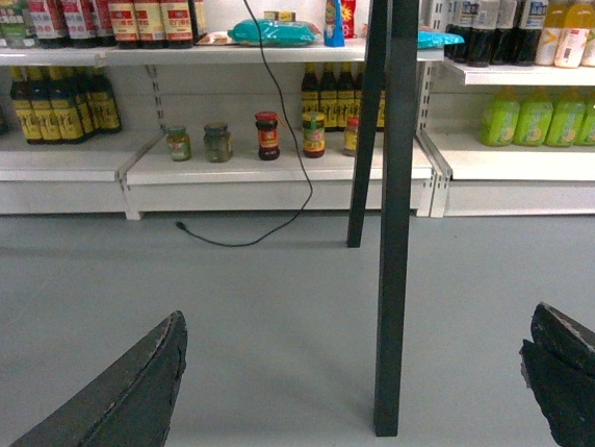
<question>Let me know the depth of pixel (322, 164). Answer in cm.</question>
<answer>Depth: 126.0 cm.</answer>
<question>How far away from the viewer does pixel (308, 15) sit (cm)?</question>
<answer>About 138.8 cm.</answer>
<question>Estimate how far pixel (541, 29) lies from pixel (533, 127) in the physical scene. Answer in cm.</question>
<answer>The distance is about 30.0 cm.</answer>
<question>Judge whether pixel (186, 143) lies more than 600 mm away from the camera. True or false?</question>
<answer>true</answer>
